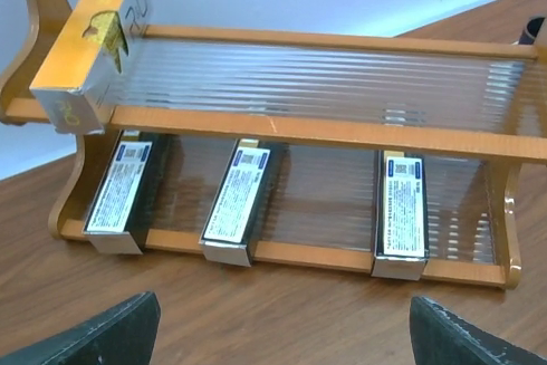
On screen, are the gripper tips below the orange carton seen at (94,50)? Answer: Yes.
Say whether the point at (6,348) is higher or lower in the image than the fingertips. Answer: Lower.
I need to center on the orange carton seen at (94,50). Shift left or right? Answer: Left.
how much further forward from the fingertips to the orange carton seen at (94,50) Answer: 26.0 centimetres.
